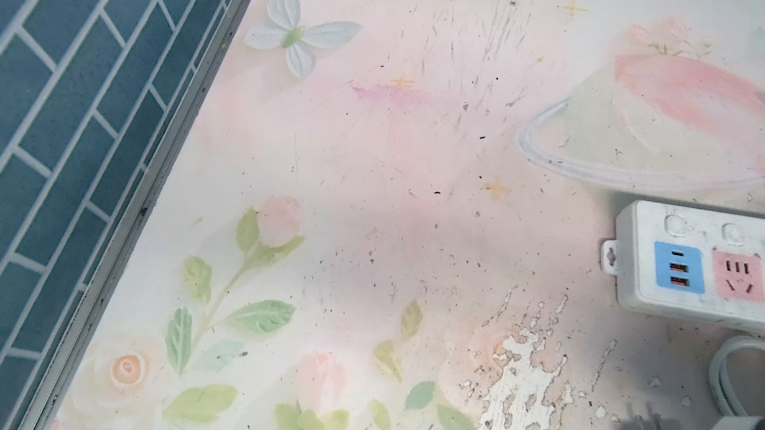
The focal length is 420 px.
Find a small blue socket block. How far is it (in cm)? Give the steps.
Pixel: (678, 260)
Edge pixels: (655, 263), (702, 271)
Span in the image = sqrt((702 - 655)^2 + (271 - 263)^2) = 48 px
True span ≈ 3.5 cm
Distance = focal length * true span / span in the image = 420 * 3.5 / 48 = 30.6 cm
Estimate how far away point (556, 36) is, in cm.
43.5
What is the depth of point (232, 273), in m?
0.35
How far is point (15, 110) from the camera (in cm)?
29.3
